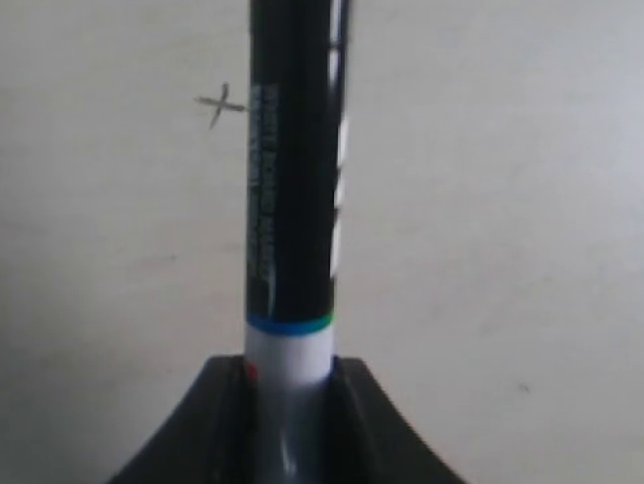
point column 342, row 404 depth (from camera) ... 9.8 cm.
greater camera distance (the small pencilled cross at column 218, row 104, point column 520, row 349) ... Point column 520, row 349.
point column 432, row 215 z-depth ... 15.9 cm.
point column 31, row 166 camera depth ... 12.6 cm.
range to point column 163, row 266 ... 13.8 cm.
